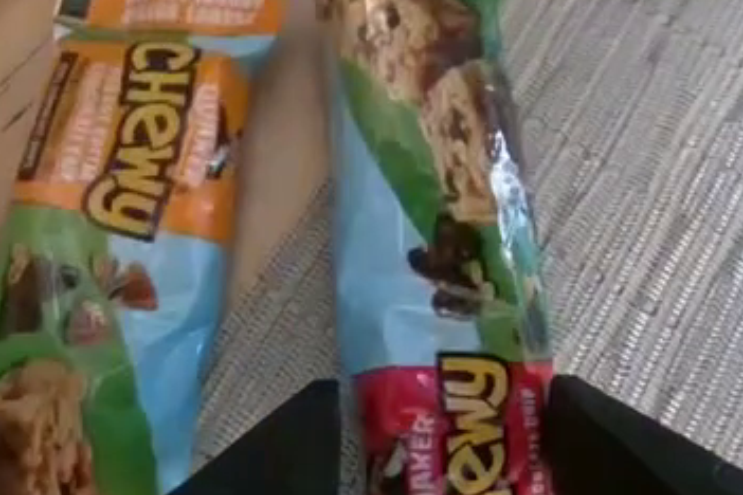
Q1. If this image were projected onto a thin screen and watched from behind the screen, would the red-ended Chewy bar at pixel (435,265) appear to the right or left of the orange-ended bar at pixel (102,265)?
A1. left

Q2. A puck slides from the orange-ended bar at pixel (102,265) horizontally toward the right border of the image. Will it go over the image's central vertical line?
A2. yes

